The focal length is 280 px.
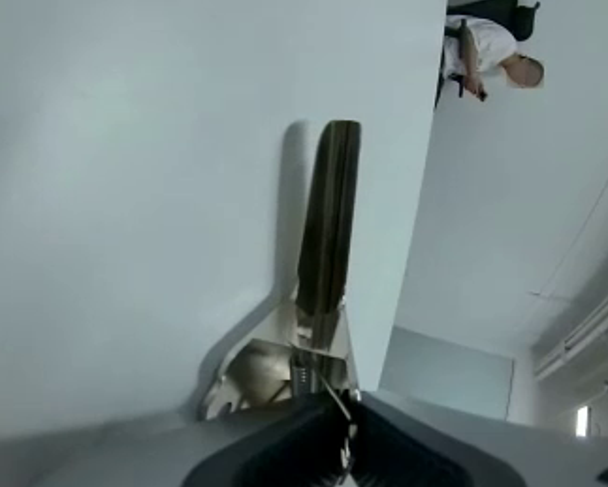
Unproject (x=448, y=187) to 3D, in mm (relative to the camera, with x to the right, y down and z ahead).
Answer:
(1366, -556, 2470)

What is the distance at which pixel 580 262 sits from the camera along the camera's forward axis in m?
2.155

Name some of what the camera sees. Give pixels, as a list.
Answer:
- blade (332,228)

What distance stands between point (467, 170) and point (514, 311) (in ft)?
7.271

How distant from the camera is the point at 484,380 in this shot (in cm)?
326.3

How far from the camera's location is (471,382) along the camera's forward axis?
328.9cm

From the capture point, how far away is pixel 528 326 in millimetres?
3147

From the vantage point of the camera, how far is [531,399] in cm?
288.7

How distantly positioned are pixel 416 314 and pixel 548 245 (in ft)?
7.492

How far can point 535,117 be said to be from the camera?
1.647 m

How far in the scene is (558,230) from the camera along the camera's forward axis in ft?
6.912

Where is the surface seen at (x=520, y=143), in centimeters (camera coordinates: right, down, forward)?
(171.2, -83.7, 184.2)

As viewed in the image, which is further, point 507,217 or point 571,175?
point 507,217

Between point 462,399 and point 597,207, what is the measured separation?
2914 mm

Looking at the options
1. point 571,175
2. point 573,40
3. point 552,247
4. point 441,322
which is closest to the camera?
point 573,40

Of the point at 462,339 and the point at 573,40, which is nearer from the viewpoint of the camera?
the point at 573,40

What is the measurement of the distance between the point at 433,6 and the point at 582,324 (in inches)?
147.94

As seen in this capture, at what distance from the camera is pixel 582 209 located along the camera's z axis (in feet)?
6.055
